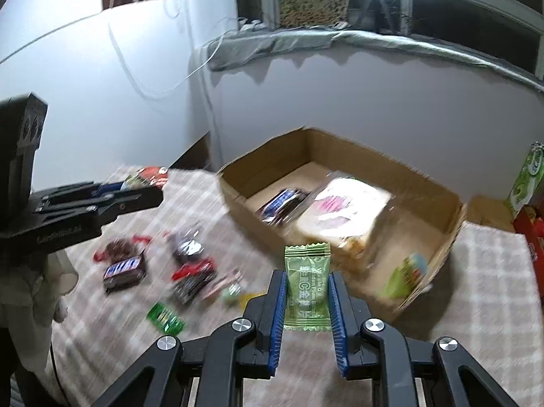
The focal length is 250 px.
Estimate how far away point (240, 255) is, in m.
0.27
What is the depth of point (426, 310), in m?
0.21
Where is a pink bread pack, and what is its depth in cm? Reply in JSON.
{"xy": [343, 207], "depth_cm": 26.0}
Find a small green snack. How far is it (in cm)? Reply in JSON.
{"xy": [407, 279], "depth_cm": 21.4}
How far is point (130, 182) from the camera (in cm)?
17.0
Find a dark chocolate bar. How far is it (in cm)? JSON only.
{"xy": [281, 203], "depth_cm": 28.9}
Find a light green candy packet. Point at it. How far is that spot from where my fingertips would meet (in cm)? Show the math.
Where the fingertips would meet: at (306, 283), depth ≈ 12.9 cm
Light green candy packet: at (306, 287), depth ≈ 11.7 cm
Forward = object depth − fingertip depth = 11.7 − 12.9 = -1.2 cm
Right of the fingertips ≈ 0.0 cm
Down from the fingertips ≈ -0.1 cm
Total distance = √(forward² + right² + down²) = √((-1.2)² + 0.0² + (-0.1)²) = 1.2 cm
